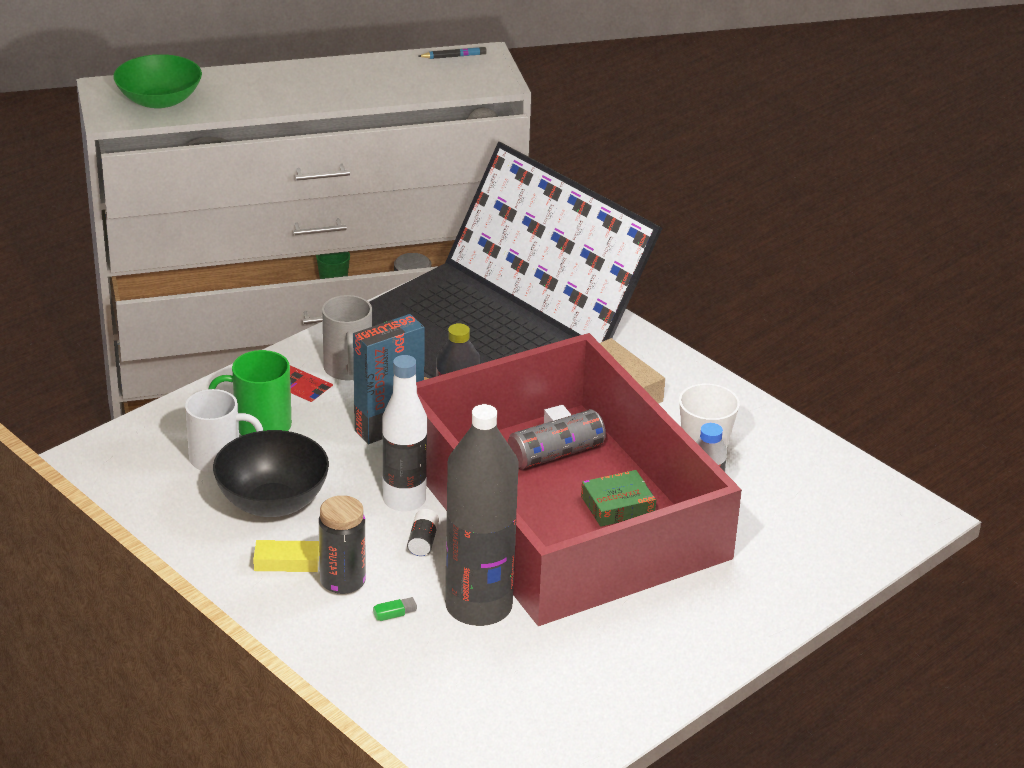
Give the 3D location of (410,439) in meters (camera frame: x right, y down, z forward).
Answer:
(-0.136, 0.074, 2.873)

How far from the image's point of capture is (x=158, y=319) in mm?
4098

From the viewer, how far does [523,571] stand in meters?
2.760

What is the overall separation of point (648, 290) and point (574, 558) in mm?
2292

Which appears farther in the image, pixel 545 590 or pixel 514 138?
pixel 514 138

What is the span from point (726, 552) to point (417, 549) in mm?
413

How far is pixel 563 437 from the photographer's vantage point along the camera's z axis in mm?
3013

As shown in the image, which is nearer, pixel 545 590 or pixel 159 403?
pixel 545 590

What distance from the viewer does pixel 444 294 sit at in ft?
11.010

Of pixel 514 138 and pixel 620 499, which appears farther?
pixel 514 138

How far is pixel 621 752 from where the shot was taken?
2589 millimetres

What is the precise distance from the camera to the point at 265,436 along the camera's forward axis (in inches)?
117.44

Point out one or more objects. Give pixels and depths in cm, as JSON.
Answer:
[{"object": "mug", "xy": [212, 425], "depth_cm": 295.3}, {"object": "laptop", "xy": [528, 265], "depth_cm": 333.5}]

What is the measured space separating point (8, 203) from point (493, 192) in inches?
84.92

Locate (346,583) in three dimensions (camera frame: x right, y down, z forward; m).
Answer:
(-0.215, 0.259, 2.786)

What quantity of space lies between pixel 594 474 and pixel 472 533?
0.387 m

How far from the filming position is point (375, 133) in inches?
158.15

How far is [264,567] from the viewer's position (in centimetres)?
283.1
